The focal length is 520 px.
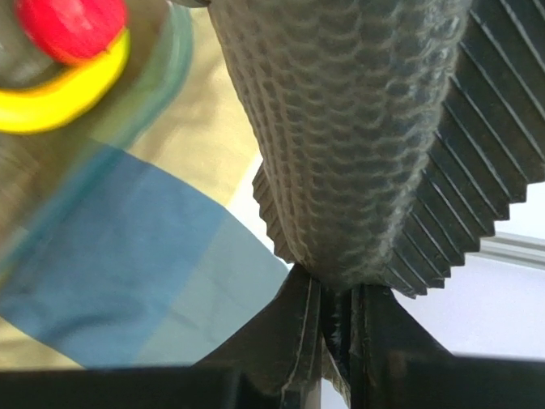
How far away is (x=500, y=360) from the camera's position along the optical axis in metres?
0.033

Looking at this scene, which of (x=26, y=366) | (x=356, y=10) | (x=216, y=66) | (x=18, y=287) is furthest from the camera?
(x=216, y=66)

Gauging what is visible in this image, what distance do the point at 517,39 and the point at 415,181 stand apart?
3.1cm

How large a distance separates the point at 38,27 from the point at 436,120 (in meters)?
0.418

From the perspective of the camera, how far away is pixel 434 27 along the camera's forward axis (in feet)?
0.249

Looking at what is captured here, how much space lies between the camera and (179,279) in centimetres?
43.7

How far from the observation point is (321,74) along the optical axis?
0.082 m

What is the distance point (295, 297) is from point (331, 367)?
22 millimetres

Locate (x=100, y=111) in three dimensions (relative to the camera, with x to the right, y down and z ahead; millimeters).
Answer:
(-153, -84, 487)

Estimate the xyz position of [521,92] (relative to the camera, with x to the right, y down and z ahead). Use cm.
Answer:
(4.4, -2.0, 8.7)

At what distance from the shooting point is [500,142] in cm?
9.4

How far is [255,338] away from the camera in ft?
0.276

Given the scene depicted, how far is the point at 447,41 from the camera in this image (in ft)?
0.259

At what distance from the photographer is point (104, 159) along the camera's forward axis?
0.460 meters

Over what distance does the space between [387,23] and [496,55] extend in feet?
0.073

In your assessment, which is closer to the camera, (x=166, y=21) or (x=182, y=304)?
(x=182, y=304)

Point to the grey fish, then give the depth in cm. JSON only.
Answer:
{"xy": [368, 78], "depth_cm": 8.1}

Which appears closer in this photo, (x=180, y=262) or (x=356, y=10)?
(x=356, y=10)
